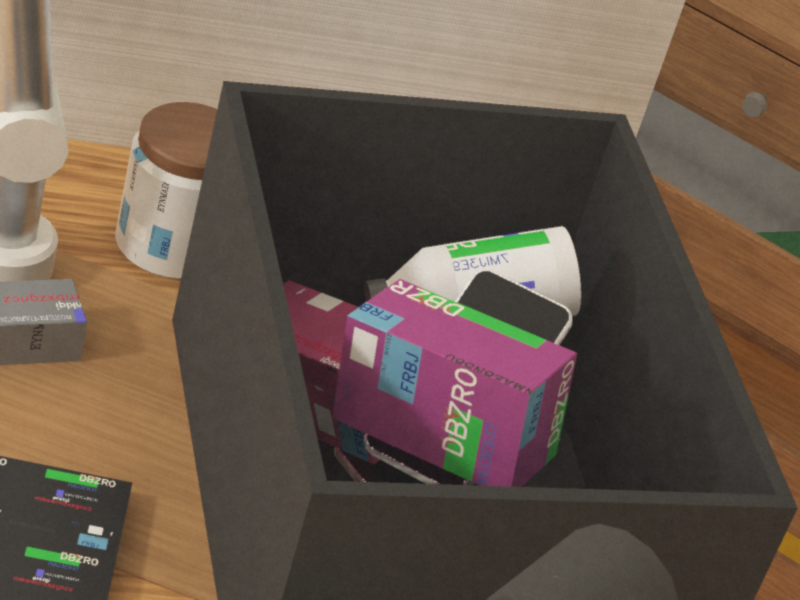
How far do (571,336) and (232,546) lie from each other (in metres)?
0.365

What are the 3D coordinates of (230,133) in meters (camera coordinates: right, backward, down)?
(-0.115, -1.498, -0.113)

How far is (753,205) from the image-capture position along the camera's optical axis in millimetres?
2579

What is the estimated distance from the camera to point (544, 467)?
5.341ft

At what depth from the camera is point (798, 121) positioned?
242.7 centimetres

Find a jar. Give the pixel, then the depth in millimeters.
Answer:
[164,186], 1646 millimeters

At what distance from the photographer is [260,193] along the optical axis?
1440 mm

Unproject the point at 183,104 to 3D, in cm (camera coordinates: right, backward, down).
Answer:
(-16.6, -169.1, -15.0)

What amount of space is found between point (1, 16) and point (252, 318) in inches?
11.34

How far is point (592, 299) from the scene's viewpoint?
1630 mm

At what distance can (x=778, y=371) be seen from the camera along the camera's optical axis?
2.698 m

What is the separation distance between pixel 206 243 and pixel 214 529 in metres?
0.209

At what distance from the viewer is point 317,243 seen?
1.628m

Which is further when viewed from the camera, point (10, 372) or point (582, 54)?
point (582, 54)

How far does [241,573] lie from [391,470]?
21.1cm

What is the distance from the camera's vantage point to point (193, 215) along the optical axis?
1.660 metres

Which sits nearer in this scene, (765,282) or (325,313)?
(325,313)

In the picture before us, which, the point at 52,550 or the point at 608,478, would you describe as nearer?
the point at 52,550
